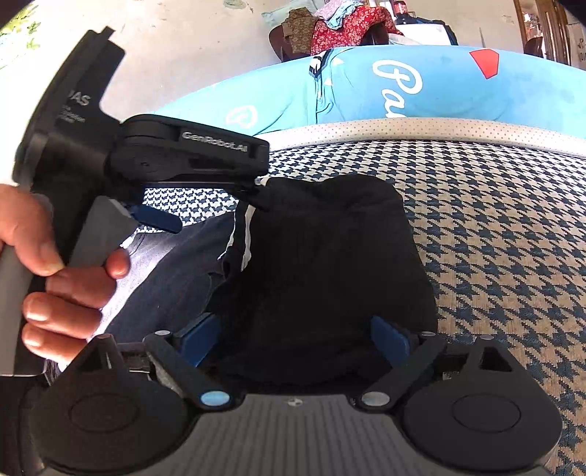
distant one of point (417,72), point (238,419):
Point (417,72).
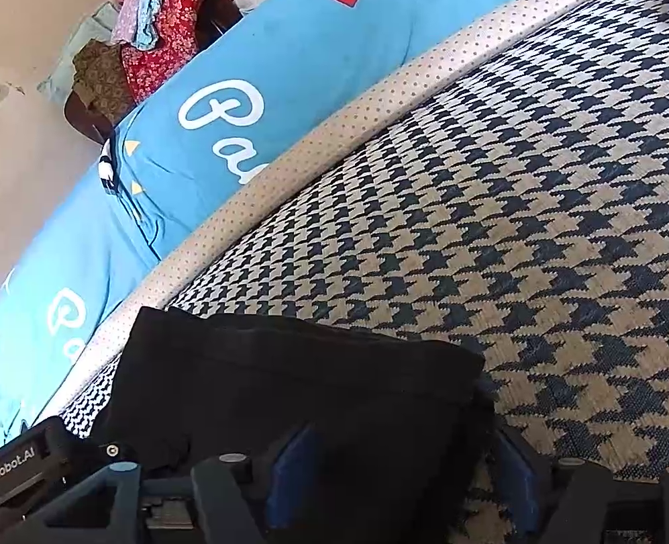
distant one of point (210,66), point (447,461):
Point (210,66).
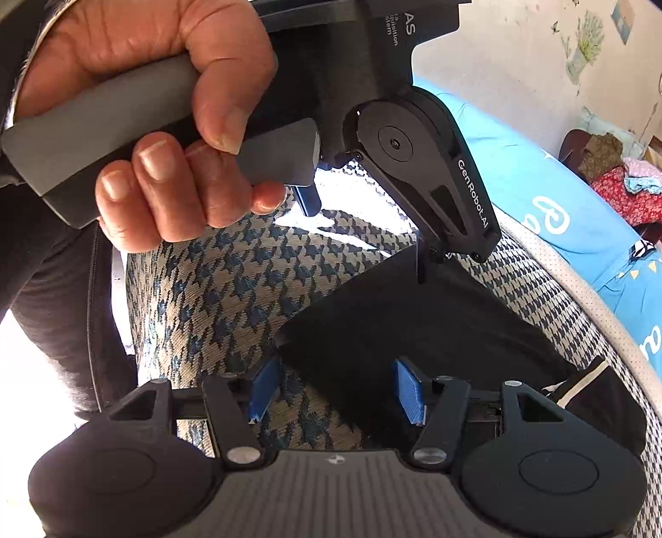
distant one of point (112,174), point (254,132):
Point (254,132).
